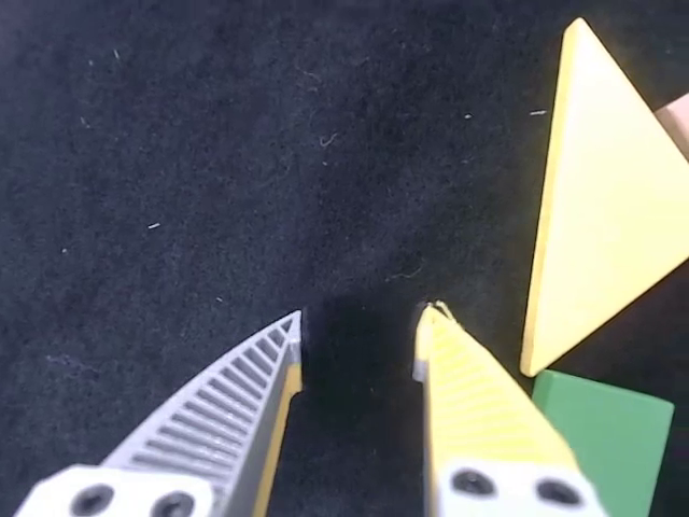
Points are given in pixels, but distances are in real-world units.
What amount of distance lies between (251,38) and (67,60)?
0.052 m

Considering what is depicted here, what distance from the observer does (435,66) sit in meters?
0.136

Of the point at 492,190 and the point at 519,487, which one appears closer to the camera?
the point at 519,487

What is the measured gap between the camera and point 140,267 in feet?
0.448

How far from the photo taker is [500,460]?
0.260 feet

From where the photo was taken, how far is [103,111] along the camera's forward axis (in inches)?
5.42

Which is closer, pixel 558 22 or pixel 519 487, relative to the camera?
pixel 519 487

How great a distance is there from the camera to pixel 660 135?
0.424 ft

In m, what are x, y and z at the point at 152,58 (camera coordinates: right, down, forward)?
(-0.050, -0.054, 0.138)

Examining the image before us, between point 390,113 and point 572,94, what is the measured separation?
0.048m

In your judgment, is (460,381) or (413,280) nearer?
(460,381)

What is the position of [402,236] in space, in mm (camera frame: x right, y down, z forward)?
(19, -4, 135)

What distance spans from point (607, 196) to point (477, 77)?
0.155ft

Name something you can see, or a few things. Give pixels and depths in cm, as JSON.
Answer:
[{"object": "yellow triangle", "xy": [603, 204], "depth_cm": 13.0}, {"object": "green square", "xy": [603, 435], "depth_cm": 12.4}]

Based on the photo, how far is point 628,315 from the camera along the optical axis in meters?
0.134

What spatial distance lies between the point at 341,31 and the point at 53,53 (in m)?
0.081

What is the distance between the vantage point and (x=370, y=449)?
134mm

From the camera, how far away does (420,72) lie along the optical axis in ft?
0.446
